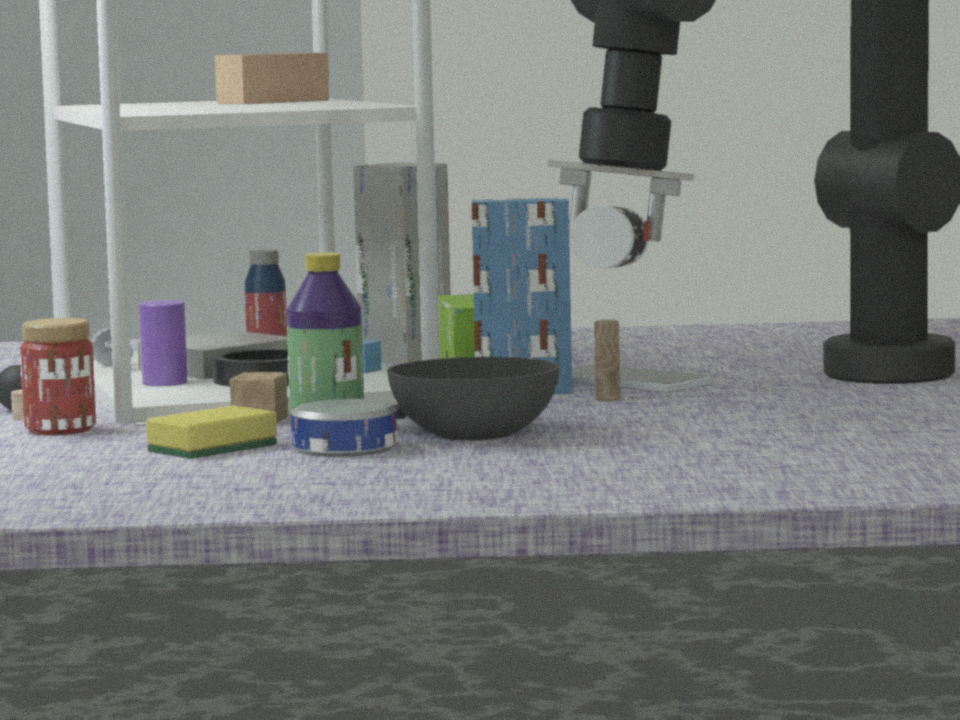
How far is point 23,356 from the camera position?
214.8 cm

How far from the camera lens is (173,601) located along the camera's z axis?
4.219 metres

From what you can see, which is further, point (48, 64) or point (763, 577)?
point (763, 577)

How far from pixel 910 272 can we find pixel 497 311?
0.388 meters

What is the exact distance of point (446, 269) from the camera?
257.9cm

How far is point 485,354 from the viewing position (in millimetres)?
2316

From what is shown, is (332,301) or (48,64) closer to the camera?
(332,301)

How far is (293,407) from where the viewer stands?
2131 mm

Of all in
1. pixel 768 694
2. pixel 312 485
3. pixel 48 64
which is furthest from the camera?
pixel 768 694

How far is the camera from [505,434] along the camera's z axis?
81.60 inches

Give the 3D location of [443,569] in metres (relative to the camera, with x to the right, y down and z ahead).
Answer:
(-0.064, 0.367, 4.419)

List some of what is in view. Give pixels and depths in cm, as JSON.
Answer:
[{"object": "jar", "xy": [57, 376], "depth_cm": 213.7}]

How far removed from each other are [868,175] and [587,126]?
32.9 cm

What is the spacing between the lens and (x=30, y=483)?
6.301 feet

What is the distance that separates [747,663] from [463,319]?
4.924ft

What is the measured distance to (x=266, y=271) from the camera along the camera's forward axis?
2.563m

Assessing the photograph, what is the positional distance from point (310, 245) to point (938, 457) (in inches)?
229.73

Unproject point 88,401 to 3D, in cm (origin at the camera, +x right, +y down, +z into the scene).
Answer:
(-33.5, 3.5, 215.6)
